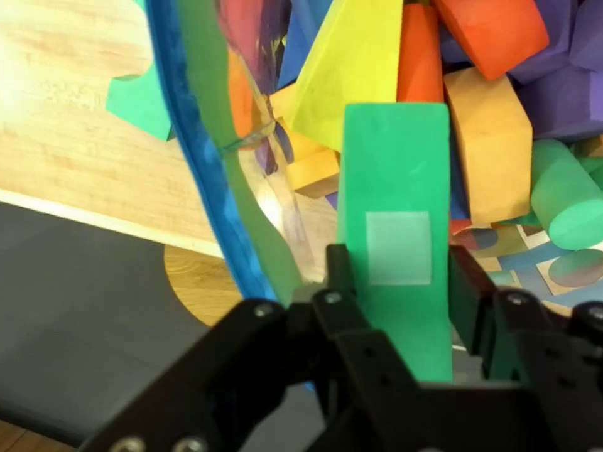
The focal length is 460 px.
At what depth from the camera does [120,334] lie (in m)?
2.098

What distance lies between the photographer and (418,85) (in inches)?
11.00

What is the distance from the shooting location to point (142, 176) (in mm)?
544

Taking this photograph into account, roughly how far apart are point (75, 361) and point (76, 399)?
0.258 meters

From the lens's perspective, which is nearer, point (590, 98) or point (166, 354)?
point (590, 98)

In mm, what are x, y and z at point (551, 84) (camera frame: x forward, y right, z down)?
(282, 156, -88)

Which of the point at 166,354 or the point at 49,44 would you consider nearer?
the point at 49,44

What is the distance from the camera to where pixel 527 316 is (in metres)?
0.115

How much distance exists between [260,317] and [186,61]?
10.0 cm

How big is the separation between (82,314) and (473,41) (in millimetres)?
2211

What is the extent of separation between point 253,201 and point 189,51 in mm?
71

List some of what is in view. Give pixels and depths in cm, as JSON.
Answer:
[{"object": "green triangle", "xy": [397, 157], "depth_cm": 15.6}]

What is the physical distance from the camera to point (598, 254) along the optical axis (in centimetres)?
29.1

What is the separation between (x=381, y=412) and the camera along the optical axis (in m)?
0.076

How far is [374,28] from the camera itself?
0.264 meters

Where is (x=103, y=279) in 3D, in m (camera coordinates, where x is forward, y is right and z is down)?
(1.988, -0.838, 0.228)

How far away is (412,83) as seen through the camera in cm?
28.0

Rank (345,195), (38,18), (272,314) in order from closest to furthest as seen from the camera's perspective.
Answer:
(272,314), (345,195), (38,18)
